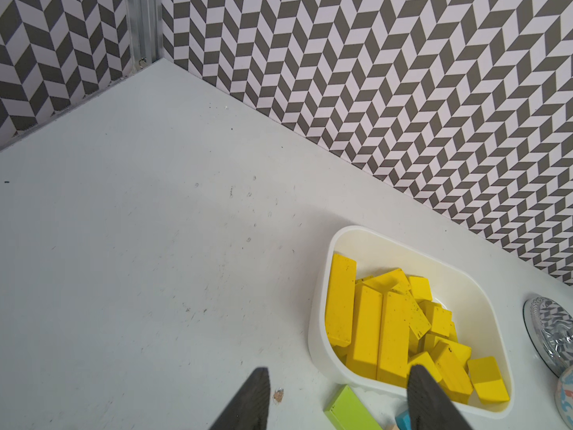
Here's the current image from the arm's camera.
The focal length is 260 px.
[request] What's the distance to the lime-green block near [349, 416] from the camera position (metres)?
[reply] 0.257 m or so.
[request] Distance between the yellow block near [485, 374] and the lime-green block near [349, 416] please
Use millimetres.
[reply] About 165 mm, straight-line.
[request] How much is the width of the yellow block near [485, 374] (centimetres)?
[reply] roughly 3.2 cm
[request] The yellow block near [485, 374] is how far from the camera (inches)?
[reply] Approximately 11.8 in.
